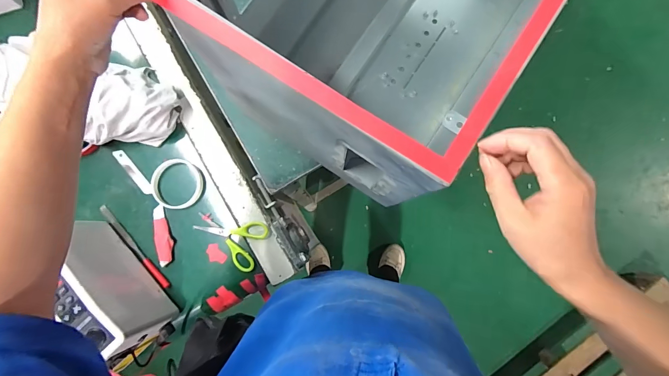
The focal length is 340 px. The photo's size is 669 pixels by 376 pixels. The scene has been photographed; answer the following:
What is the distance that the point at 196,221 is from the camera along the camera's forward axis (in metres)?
0.580

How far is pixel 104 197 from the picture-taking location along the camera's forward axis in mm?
593

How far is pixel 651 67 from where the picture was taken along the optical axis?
1.349 meters

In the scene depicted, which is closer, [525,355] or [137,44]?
[137,44]

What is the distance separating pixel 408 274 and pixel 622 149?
0.970m

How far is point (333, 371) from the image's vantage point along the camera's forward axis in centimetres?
24.4

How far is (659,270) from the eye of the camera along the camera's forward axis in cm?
130.0

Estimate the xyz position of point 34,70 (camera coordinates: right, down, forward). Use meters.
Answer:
(-0.211, -0.083, 0.239)

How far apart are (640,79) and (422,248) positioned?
110.7 cm

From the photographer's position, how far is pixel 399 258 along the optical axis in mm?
1247

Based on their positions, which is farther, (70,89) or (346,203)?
(346,203)

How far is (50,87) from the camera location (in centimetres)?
24.5

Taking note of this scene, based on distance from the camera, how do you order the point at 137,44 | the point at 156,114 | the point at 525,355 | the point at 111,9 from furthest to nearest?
1. the point at 525,355
2. the point at 137,44
3. the point at 156,114
4. the point at 111,9

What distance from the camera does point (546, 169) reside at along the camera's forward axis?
0.226 meters

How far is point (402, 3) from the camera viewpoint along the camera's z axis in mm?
617

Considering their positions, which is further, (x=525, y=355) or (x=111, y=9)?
(x=525, y=355)

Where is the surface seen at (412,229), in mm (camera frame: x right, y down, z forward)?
(298, 158, 1303)

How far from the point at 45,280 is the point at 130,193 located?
370 mm

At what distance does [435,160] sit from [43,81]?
29.6 centimetres

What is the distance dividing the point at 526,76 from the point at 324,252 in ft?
3.500

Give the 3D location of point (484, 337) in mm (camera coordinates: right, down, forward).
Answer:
(563, 562, 1274)

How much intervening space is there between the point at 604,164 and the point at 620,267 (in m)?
0.393

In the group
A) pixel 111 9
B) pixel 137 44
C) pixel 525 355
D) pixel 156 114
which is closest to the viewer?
pixel 111 9
